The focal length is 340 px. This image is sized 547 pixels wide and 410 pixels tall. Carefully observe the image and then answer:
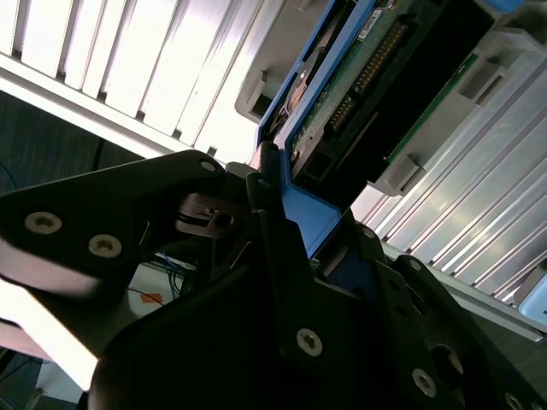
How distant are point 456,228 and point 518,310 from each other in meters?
0.149

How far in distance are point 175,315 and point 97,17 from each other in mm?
328

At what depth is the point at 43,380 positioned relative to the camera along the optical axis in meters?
1.740

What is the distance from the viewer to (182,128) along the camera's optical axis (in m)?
0.351

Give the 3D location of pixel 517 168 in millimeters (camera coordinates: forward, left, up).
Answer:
(374, -273, 38)

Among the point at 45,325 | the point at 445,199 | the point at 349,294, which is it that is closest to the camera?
the point at 45,325

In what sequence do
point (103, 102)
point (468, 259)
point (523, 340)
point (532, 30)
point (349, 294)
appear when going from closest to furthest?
point (349, 294), point (532, 30), point (103, 102), point (468, 259), point (523, 340)

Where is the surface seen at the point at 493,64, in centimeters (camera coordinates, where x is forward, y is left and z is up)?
(29.9, -19.7, 12.4)

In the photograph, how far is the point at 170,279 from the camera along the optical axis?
4.478 feet

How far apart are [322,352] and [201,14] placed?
0.310m

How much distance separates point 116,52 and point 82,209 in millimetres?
293

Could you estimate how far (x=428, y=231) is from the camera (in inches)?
16.43

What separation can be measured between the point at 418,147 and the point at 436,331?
0.941ft

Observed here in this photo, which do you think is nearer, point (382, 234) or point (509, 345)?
point (382, 234)

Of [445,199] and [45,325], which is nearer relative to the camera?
[45,325]

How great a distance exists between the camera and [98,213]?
7.8 centimetres

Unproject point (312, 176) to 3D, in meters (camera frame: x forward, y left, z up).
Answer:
(0.134, -0.016, 0.011)

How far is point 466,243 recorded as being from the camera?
42.6cm

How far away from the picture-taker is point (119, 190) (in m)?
0.087

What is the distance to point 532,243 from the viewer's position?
1.404 ft

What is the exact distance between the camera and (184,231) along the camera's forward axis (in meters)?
0.111

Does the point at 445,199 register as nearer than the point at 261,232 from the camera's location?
No

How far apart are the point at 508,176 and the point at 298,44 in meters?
0.279
